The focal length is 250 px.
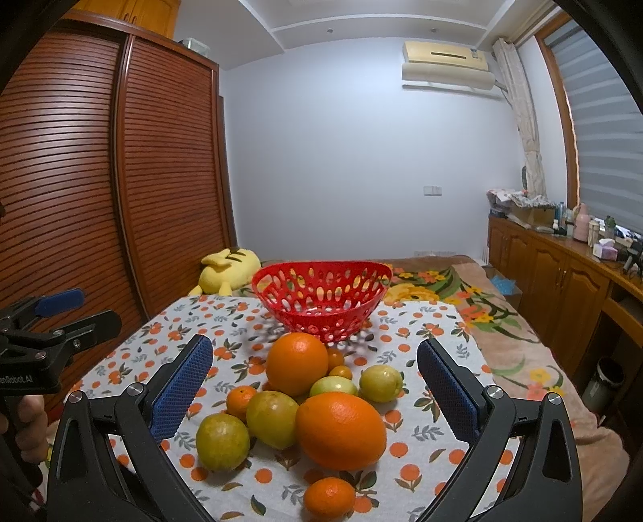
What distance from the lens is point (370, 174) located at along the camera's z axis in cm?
207.9

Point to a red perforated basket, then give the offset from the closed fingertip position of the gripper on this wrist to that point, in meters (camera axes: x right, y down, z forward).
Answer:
(321,295), offset (0.014, 0.028, 0.411)

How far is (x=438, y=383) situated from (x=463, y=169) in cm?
238.1

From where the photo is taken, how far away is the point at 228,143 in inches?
88.10

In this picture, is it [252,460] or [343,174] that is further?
[343,174]

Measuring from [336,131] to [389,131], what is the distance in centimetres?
47.9

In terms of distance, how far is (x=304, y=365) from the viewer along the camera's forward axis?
280 millimetres

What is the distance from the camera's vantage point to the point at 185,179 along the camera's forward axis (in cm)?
107.0

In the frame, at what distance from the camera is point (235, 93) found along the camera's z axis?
204.0 centimetres

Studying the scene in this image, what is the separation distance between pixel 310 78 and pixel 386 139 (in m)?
0.942

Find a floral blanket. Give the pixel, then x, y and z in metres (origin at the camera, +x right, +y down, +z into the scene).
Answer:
(474, 297), at (0.772, 0.153, 1.010)

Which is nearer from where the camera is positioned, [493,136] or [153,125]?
[153,125]

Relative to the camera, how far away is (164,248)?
0.958 m

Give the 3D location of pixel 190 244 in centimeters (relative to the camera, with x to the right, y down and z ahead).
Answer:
(-62.6, -10.7, 113.4)

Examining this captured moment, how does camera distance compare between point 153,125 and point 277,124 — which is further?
point 277,124

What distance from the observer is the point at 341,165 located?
210.6cm

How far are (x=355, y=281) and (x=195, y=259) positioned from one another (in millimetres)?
957

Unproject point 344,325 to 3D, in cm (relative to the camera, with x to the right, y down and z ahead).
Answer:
(4.4, 8.9, 36.1)

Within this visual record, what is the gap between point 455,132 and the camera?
68.80 inches
